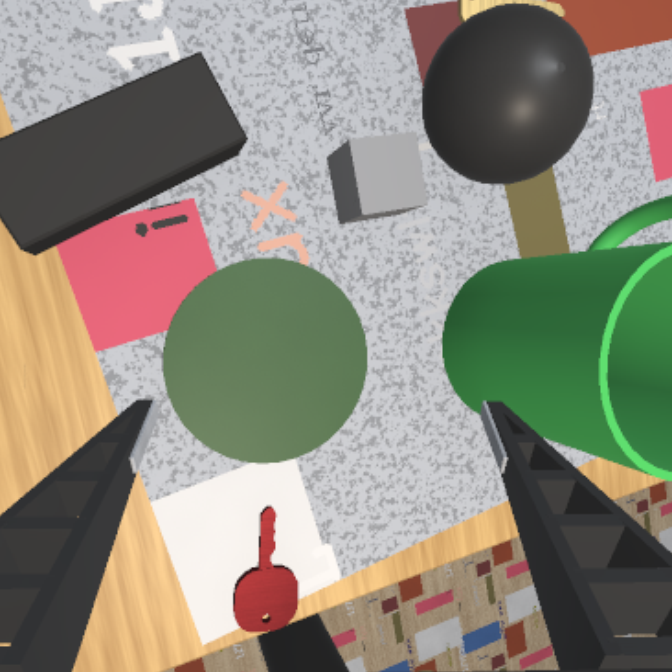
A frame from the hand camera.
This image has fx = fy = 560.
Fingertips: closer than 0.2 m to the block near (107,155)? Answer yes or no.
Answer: yes
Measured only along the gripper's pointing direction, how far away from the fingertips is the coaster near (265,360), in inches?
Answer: about 2.4 in
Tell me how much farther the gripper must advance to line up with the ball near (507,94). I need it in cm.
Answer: about 8.0 cm
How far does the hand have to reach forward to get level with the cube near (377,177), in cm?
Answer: about 8.6 cm
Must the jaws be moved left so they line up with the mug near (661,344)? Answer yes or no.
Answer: no
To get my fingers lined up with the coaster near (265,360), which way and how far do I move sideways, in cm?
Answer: 2.4 cm left
